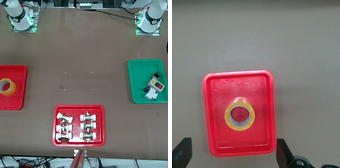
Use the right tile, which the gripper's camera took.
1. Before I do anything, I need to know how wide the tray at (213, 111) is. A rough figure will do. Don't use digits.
Twenty-seven centimetres
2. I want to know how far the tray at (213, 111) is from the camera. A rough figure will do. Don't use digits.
Fifty-eight centimetres
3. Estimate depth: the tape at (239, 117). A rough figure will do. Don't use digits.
Fifty-eight centimetres
